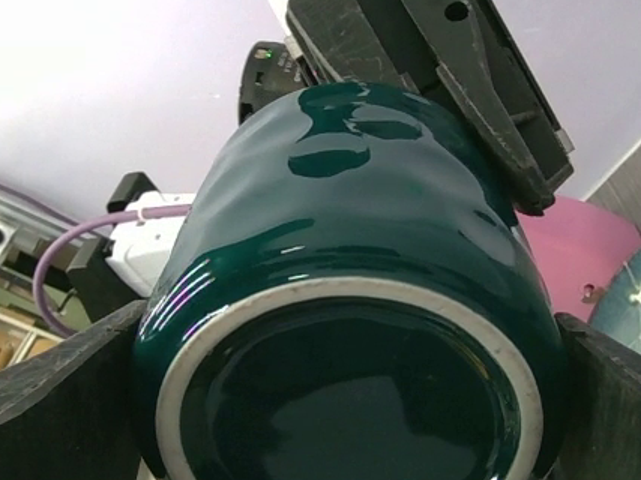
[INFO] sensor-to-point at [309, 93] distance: 16 centimeters
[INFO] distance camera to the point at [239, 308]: 10 centimeters
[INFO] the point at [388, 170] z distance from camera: 12 centimeters
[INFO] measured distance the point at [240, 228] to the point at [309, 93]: 6 centimeters
